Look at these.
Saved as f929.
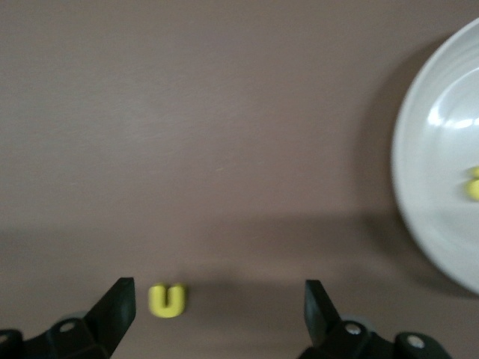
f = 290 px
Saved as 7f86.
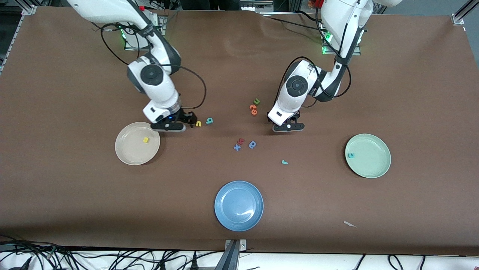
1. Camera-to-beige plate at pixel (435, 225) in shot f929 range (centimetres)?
I'd say 20.3 cm.
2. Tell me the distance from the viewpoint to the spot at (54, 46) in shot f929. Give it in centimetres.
I'd estimate 22.1 cm.
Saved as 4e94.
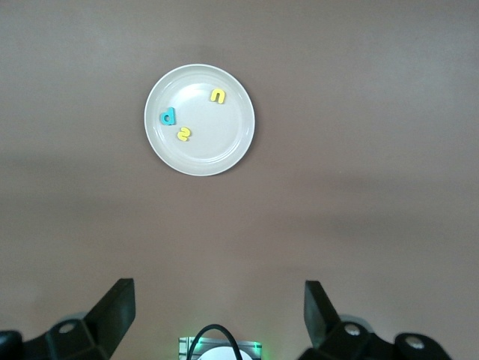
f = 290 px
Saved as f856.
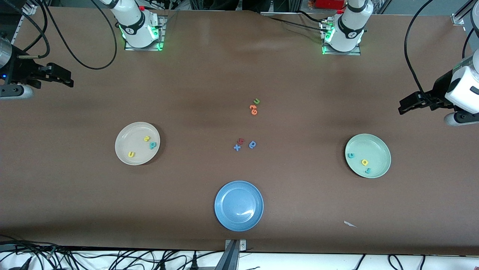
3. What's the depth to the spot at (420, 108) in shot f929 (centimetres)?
The depth is 19.6 cm.
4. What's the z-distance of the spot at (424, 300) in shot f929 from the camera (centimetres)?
It's about 21.4 cm away.
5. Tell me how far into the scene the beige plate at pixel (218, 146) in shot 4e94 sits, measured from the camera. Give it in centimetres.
55.3 cm.
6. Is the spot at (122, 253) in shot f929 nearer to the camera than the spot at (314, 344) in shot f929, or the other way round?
The spot at (314, 344) in shot f929 is closest.
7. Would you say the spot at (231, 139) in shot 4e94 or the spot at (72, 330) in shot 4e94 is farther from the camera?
The spot at (231, 139) in shot 4e94 is farther.
